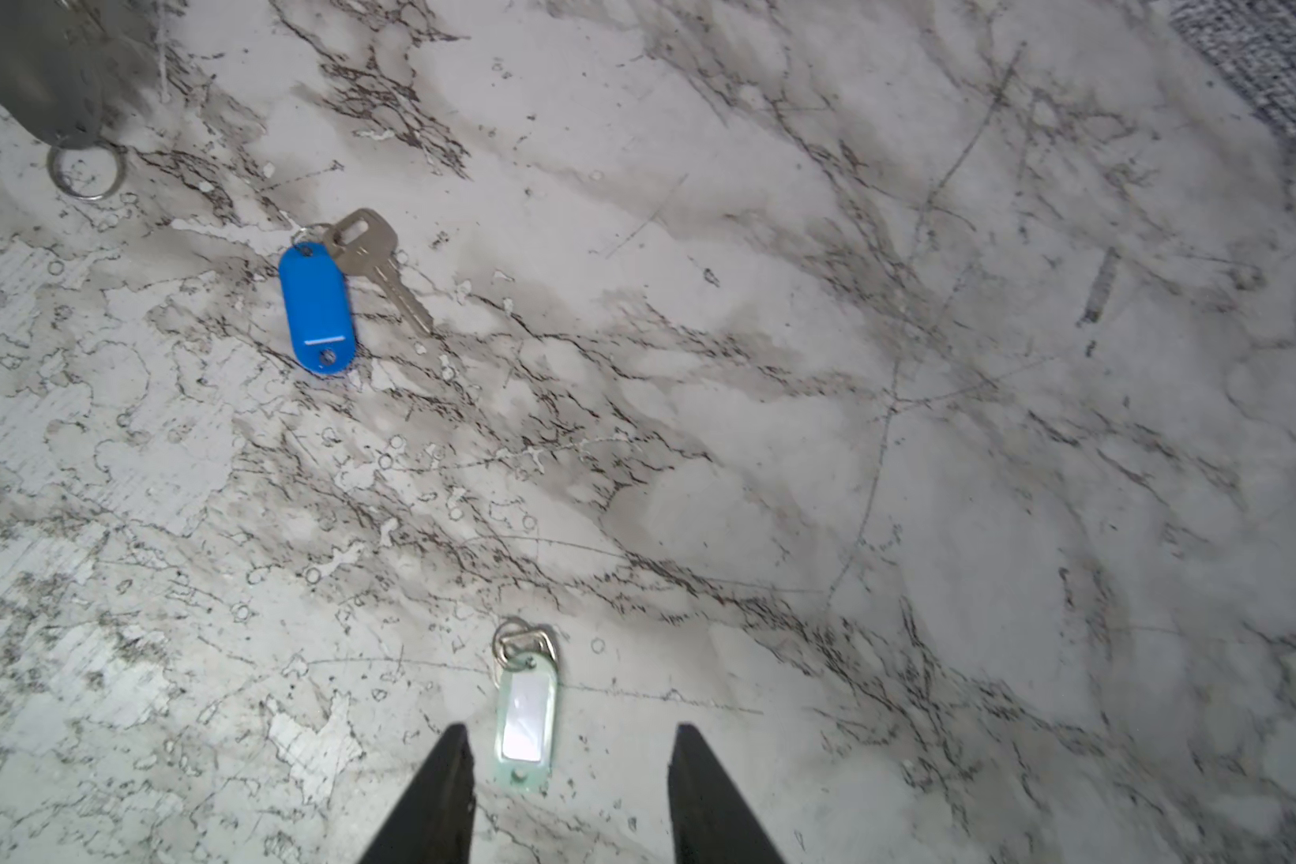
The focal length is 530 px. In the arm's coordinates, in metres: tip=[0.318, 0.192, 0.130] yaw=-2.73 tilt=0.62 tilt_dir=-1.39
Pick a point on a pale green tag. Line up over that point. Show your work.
Pale green tag: at (529, 720)
Going straight down, the gripper lands at: (521, 633)
Gap right in the picture ≈ 0.003 m
Gap up in the picture ≈ -0.030 m
Picture right, in the arm's axes = (cos(yaw), sin(yaw)) = (cos(-2.73), sin(-2.73)) = (-0.916, -0.400)
Picture up, in the arm's axes = (-sin(yaw), cos(yaw)) = (0.400, -0.916)
Move = gap right * picture right + gap up * picture up = 0.003 * (-0.916, -0.400) + (-0.030) * (0.400, -0.916) = (-0.015, 0.026) m
New position = tip + move = (0.318, 0.192) + (-0.015, 0.026) = (0.303, 0.218) m
Distance to move = sqrt((-0.015)^2 + 0.026^2) = 0.030 m
Already lined up (within 0.02 m)? 0.030 >= 0.02, so no
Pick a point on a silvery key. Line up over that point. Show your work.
Silvery key: at (375, 266)
Going straight down, the gripper lands at: (521, 633)
Gap right in the picture ≈ -0.059 m
Gap up in the picture ≈ 0.135 m
Picture right, in the arm's axes = (cos(yaw), sin(yaw)) = (cos(-2.73), sin(-2.73)) = (-0.916, -0.400)
Picture up, in the arm's axes = (-sin(yaw), cos(yaw)) = (0.400, -0.916)
Move = gap right * picture right + gap up * picture up = -0.059 * (-0.916, -0.400) + 0.135 * (0.400, -0.916) = (0.108, -0.100) m
New position = tip + move = (0.318, 0.192) + (0.108, -0.100) = (0.426, 0.092) m
Distance to move = sqrt(0.108^2 + (-0.100)^2) = 0.147 m
Already lined up (within 0.02 m)? 0.147 >= 0.02, so no
